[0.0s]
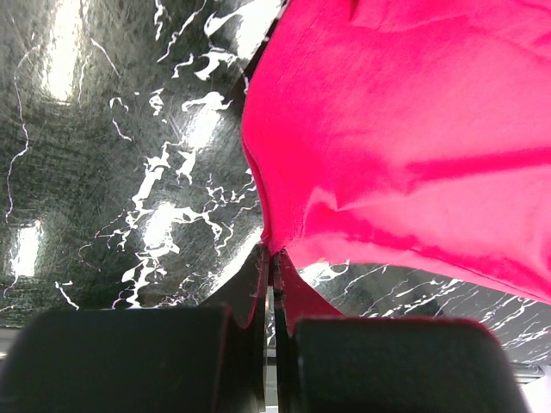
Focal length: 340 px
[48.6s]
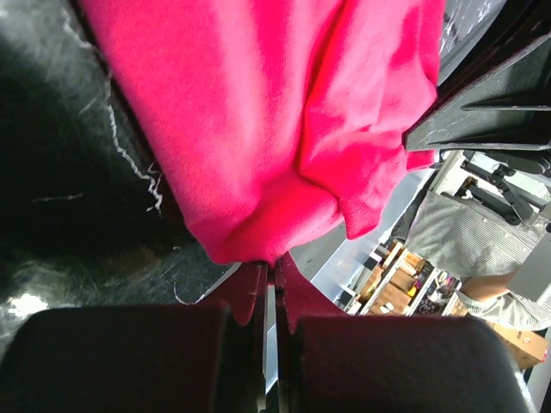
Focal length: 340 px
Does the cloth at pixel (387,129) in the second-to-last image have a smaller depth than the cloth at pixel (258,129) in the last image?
Nope
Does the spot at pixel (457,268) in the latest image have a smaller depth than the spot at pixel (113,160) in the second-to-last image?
Nope
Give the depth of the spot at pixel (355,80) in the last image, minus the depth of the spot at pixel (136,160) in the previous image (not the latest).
-2.1 inches
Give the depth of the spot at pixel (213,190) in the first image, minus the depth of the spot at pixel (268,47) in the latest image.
4.5 inches
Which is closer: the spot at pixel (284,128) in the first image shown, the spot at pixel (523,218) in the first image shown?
The spot at pixel (284,128) in the first image shown
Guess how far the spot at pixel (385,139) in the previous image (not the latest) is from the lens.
7.8 inches
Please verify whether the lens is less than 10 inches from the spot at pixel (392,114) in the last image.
Yep
